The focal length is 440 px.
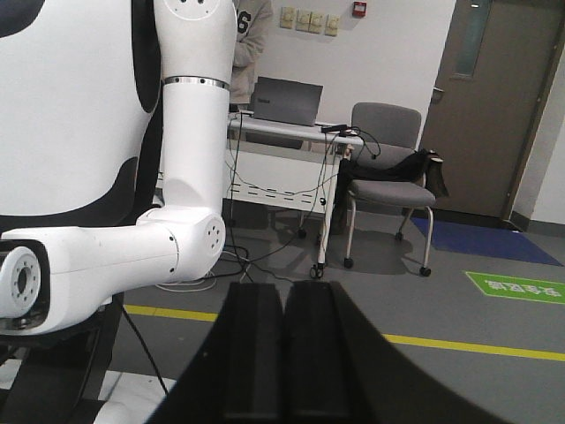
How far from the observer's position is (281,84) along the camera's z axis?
2196 mm

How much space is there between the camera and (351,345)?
8.7cm

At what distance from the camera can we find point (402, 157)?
2955 mm

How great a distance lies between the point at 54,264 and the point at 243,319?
0.322m

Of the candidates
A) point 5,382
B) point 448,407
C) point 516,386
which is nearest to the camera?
point 448,407

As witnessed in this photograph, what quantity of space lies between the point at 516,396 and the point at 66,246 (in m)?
1.857

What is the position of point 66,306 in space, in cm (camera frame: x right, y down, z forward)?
(-18.2, 9.2, 37.2)

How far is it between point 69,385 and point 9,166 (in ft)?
1.627

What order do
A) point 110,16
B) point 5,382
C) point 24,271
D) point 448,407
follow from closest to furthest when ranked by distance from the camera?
point 448,407 < point 24,271 < point 110,16 < point 5,382

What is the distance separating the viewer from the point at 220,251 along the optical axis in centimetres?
59.3

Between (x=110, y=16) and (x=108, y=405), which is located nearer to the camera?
(x=110, y=16)

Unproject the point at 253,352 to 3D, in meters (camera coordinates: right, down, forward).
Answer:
(-0.006, 0.031, 0.088)

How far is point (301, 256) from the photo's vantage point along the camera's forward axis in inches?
103.33

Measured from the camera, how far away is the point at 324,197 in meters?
2.248

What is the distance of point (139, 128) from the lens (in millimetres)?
597

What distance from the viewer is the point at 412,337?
1977mm

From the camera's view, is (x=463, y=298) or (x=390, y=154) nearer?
(x=463, y=298)

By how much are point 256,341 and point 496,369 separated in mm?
2089

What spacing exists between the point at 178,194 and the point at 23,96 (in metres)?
0.202

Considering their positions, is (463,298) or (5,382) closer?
(5,382)

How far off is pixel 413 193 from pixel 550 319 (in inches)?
38.51

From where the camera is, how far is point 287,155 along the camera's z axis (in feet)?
7.691

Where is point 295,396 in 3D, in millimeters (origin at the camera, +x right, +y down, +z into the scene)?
(2, 36, 79)
